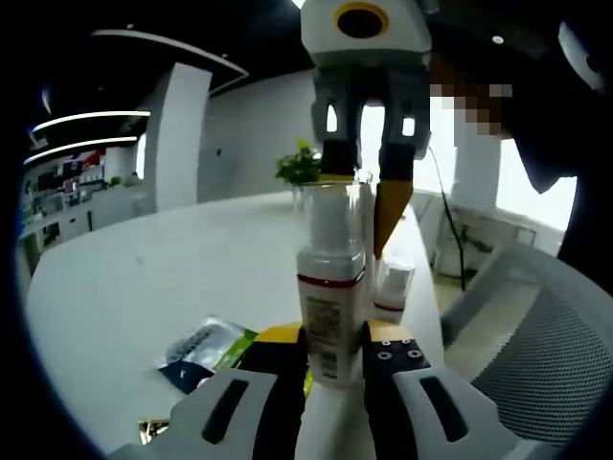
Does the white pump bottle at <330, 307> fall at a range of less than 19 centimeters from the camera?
Yes
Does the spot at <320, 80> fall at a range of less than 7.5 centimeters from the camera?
No
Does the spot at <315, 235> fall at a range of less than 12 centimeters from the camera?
Yes
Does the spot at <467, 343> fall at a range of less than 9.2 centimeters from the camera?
No
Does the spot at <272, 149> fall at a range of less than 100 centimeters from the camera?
No
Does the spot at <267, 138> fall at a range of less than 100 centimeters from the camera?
No
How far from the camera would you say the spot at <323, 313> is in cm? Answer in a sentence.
The distance between the lens and the spot at <323, 313> is 8.6 centimeters.
